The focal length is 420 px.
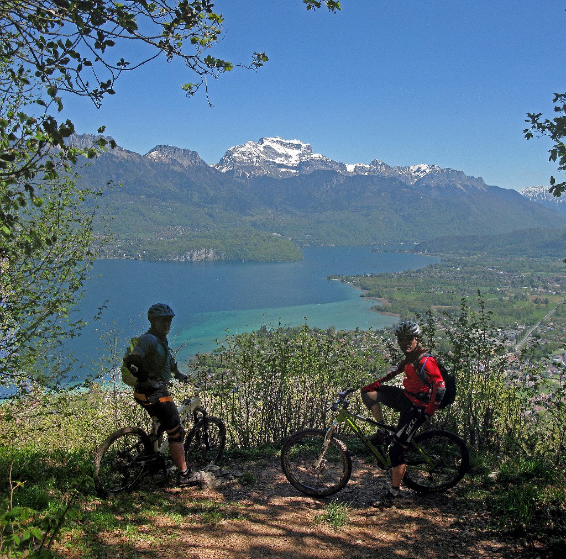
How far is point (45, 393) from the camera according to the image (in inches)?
317

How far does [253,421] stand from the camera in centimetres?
719

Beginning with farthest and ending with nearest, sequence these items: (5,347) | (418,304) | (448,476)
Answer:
(418,304)
(5,347)
(448,476)

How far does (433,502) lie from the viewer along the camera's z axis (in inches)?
189

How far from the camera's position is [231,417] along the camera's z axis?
736 centimetres

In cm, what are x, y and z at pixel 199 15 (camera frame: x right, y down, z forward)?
(-82, -262, 416)

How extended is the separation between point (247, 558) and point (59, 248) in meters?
6.12

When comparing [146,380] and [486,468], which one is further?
[486,468]

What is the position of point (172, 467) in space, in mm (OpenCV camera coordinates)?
(-1314, 2242, 5012)

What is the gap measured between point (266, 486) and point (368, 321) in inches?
2357

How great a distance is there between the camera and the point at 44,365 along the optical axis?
8.96 metres

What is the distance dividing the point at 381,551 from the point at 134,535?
225 centimetres

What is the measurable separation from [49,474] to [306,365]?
403cm

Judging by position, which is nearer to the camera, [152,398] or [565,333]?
[152,398]

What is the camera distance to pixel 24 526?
129 inches

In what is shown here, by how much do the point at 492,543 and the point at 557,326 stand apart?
35.2 m

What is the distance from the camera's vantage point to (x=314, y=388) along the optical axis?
292 inches

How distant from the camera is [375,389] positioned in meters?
4.86

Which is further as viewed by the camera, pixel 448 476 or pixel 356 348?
pixel 356 348

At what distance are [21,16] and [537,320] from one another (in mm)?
52005

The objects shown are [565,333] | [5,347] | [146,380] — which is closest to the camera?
[146,380]

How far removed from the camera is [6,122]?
399 centimetres

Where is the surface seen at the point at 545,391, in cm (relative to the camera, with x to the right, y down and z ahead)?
(411, 175, 657)
